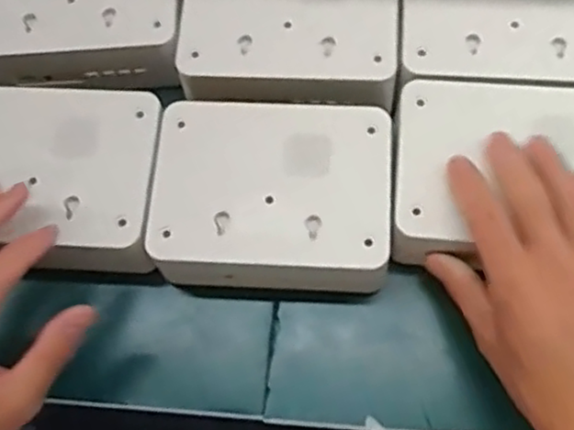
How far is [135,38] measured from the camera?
1.431 ft

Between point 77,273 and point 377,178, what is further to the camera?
point 77,273

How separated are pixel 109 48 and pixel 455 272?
0.840ft

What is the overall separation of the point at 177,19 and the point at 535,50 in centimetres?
22.7

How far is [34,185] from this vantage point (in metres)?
0.41

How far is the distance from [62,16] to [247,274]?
210 mm

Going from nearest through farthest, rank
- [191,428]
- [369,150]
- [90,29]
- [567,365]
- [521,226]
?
1. [567,365]
2. [521,226]
3. [369,150]
4. [90,29]
5. [191,428]

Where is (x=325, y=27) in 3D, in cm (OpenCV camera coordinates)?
(2.4, -11.9, 43.2)

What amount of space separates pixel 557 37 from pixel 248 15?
0.19 m

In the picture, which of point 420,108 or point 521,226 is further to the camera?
point 420,108

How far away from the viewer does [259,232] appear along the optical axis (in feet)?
1.28

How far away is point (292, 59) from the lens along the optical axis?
42.8 centimetres

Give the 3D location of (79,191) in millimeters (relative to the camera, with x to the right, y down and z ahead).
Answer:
(-123, -14, 407)

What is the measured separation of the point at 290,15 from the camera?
0.44 m

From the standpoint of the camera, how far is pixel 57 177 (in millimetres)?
410

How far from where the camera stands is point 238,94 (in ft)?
1.39

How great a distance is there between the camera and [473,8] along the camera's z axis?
0.43m

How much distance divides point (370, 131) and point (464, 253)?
0.09m

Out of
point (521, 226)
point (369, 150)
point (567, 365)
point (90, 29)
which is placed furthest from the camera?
point (90, 29)

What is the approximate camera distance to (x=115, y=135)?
41.7 cm

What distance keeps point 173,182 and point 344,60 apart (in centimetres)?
13.0

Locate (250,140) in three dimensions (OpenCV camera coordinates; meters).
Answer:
(-0.022, -0.045, 0.411)

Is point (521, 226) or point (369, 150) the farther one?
point (369, 150)
